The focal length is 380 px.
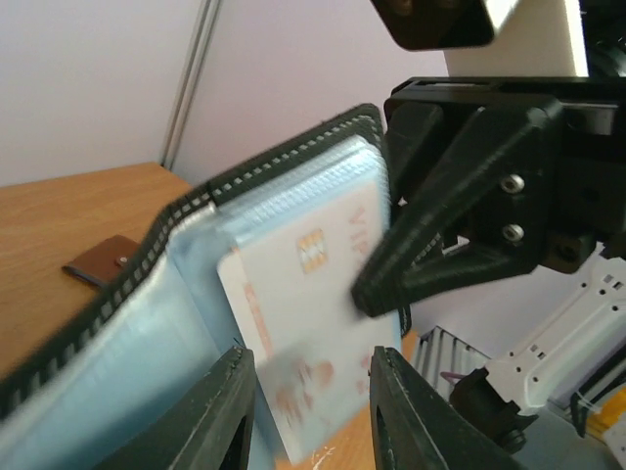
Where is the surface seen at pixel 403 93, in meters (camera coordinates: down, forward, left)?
(-0.061, 0.169, -0.041)

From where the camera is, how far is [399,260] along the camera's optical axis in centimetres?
12.2

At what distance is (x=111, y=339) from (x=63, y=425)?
0.057ft

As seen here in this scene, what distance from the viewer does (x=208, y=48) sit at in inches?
31.66

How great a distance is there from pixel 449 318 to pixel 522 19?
733mm

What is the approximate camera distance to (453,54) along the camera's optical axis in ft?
0.531

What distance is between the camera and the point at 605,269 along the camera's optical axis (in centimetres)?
39.6

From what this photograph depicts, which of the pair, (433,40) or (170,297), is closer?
(170,297)

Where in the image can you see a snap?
[122,260]

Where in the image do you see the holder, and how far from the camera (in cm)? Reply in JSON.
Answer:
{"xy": [274, 166], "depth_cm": 10.1}

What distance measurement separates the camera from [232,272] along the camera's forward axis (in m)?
0.092

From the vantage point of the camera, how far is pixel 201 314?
9.6cm

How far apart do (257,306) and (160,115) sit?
84.5cm

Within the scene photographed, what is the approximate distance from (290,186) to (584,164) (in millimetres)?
103

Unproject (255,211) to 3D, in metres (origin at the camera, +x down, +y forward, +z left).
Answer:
(-0.005, 0.094, 0.013)

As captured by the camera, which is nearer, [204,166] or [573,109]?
[573,109]

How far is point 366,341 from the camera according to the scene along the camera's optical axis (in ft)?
0.440

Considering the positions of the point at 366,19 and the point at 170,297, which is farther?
the point at 366,19

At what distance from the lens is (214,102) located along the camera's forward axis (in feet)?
2.745
